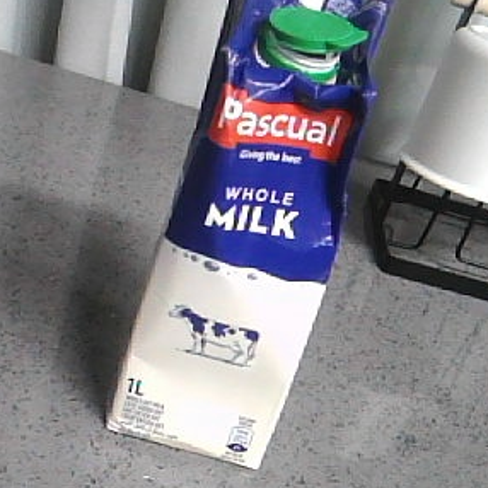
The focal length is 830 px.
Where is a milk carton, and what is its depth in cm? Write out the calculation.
Location: (248, 248)
Edge pixels: (177, 193), (336, 240)
Size in pixels = √((336 − 177)² + (240 − 193)²) = 166 px
Real size ≈ 6.2 cm
Depth = focal length × real size ÷ size in pixels = 830 × 6.2 ÷ 166 = 31.0 cm
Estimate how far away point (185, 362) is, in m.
0.351
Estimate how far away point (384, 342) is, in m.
0.505
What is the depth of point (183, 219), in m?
0.311
